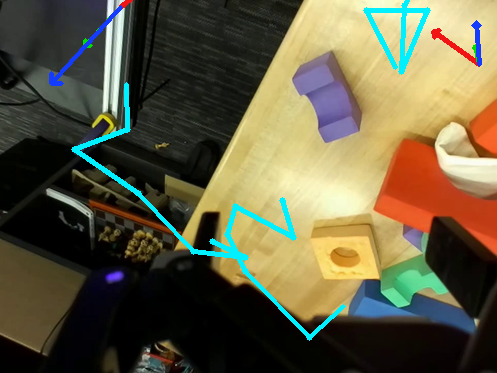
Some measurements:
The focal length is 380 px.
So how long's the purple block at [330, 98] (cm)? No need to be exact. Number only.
8
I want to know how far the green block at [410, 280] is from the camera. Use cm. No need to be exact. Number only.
49
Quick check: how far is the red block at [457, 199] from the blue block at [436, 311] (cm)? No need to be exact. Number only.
23
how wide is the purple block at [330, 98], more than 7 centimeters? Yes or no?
no
